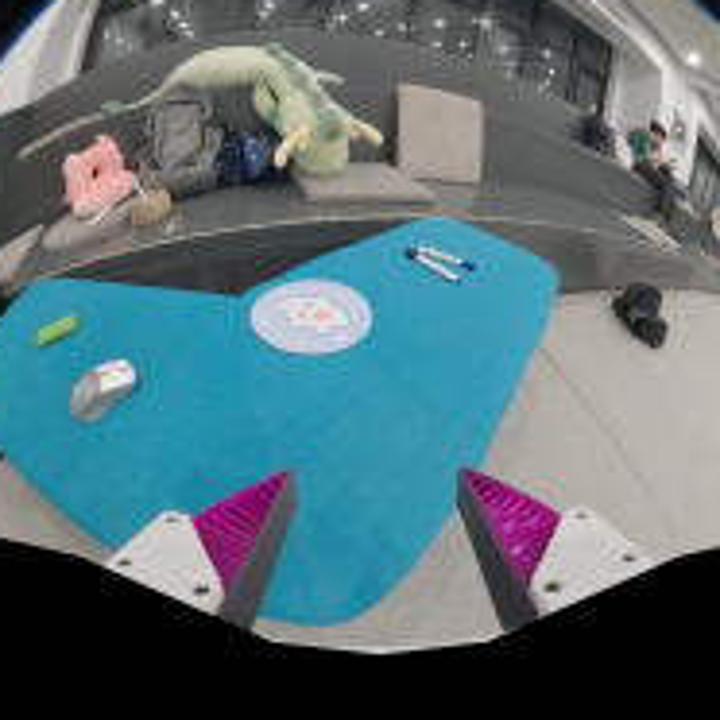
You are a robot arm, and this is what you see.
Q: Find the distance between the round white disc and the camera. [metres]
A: Roughly 0.548 metres from the viewpoint.
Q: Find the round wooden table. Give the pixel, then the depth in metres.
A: I'd need a view that shows the round wooden table, and this one doesn't.
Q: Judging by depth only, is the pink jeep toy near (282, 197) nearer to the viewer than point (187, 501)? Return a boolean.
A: This photo doesn't show any pink jeep toy.
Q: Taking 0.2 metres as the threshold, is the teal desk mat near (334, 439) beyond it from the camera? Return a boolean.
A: True
